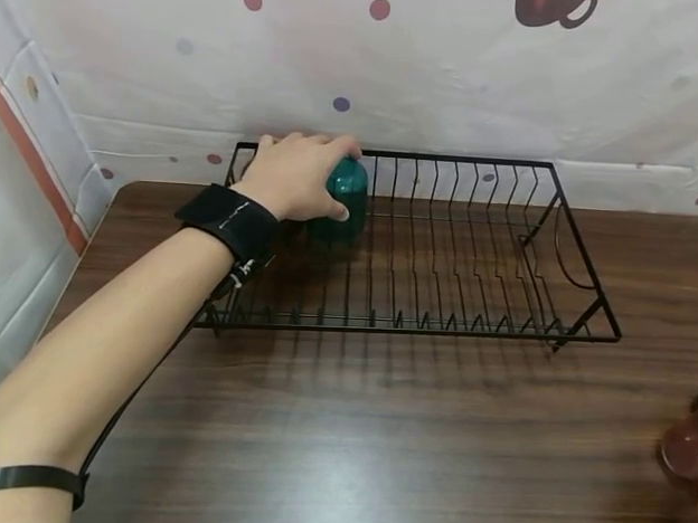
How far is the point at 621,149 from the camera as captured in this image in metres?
0.650

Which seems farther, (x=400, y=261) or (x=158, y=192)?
(x=158, y=192)

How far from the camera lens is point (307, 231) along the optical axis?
0.632m

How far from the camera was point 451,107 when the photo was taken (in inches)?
23.18

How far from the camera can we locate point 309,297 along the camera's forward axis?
609mm

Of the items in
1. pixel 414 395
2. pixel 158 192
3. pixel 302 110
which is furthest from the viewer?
pixel 158 192

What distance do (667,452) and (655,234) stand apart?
37.8 cm

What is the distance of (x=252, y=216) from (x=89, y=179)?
409mm

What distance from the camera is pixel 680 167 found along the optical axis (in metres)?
0.678

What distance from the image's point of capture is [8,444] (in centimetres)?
28.5

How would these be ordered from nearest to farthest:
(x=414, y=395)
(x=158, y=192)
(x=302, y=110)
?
(x=414, y=395) → (x=302, y=110) → (x=158, y=192)

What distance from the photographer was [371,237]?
0.644 metres

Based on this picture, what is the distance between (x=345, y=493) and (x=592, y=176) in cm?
54.1

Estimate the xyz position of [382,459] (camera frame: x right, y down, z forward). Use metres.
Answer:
(0.032, 0.209, 0.498)

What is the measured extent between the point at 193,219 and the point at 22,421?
18.6 cm

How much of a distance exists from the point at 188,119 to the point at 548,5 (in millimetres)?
427

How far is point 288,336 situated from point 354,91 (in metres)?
0.317

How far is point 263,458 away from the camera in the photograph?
49.5cm

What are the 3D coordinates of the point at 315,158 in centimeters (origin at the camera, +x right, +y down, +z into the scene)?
(-3.2, -11.0, 49.5)

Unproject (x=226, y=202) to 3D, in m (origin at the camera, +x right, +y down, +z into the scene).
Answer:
(-0.099, -0.053, 0.421)

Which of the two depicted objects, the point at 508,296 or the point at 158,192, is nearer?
the point at 508,296

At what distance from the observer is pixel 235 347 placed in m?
0.582
